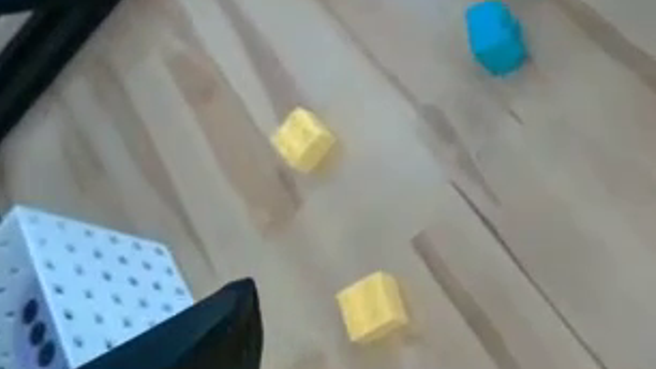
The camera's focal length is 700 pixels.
Q: the depth at point (43, 232)? Use a full sentence.
A: From the viewpoint of this photo, point (43, 232) is 458mm away.
Q: how far away is point (468, 33) from the camera in this shot
Use a full sentence.
A: The z-distance from the camera to point (468, 33) is 406mm.
Q: What's the range from the camera to point (155, 271)? Use a full sentence.
A: The picture puts point (155, 271) at a depth of 515mm.
Q: Give the depth of point (224, 91) relative to the camera. Use a full sentence.
A: The depth of point (224, 91) is 571mm.
Q: Looking at this photo, what's the depth of point (517, 192)? Use a full sentence.
A: The camera sees point (517, 192) at a depth of 392mm.
